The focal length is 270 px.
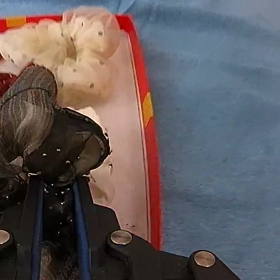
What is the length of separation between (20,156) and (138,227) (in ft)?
0.366

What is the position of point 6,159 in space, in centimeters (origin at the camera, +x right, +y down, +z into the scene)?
(-5.3, 0.9, 10.0)

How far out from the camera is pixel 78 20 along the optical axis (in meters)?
0.245

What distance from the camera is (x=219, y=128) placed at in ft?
0.800

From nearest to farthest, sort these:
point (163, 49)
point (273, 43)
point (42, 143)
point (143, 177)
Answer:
point (42, 143), point (143, 177), point (163, 49), point (273, 43)

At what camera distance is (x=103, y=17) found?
9.59 inches

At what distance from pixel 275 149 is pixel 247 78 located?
85 millimetres

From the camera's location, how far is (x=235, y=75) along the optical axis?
27.9 cm

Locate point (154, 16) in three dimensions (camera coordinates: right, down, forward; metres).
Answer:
(0.025, -0.154, 0.324)

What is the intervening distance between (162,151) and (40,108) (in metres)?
0.145

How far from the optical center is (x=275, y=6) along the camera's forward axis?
399 millimetres

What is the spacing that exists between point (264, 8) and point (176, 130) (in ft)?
1.011

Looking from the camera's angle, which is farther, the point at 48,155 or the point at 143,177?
the point at 143,177

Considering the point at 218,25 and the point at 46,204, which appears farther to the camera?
the point at 218,25

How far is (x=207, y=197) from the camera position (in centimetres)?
21.0

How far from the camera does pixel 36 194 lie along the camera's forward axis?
0.097 metres

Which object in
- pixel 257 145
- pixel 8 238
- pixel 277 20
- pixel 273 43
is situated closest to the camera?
pixel 8 238

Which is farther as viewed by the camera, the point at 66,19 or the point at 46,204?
the point at 66,19

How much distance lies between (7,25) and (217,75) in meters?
0.244

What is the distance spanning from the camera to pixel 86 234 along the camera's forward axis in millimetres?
83

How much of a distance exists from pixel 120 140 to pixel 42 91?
0.424 ft

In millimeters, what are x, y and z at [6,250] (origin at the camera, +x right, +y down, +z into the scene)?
(-37, 34, 68)

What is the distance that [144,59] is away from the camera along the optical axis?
11.26 inches
